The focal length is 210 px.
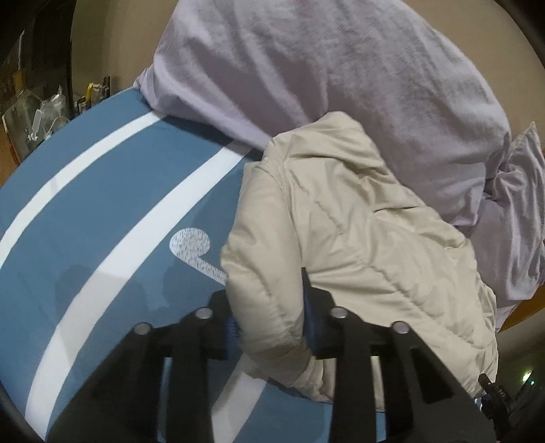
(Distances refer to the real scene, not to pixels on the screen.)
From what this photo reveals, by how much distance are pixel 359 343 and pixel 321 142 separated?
15.6 cm

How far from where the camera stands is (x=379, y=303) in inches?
5.51

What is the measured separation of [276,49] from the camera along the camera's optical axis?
168mm

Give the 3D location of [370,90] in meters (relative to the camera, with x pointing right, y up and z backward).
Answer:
(0.106, 0.141, -0.174)

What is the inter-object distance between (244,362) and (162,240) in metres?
0.118

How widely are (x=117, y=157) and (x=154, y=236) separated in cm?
11.1

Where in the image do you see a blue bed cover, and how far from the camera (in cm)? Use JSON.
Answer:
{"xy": [112, 211], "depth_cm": 15.0}

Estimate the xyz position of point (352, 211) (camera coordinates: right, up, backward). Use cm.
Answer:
(6.8, 0.9, -16.7)

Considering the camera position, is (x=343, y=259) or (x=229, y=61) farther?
(x=229, y=61)

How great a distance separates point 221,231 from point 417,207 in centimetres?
20.9

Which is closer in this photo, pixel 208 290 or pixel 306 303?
pixel 306 303

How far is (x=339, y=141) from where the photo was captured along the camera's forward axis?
0.172 m

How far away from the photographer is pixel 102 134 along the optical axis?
182 mm

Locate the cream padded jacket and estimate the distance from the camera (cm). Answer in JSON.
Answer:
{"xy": [340, 221], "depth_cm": 15.7}

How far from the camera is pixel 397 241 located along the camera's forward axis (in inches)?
6.51

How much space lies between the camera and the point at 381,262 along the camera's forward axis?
14.9 centimetres

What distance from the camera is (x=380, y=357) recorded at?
2.53 inches

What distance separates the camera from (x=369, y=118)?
0.631 feet

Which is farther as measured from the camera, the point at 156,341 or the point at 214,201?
the point at 214,201
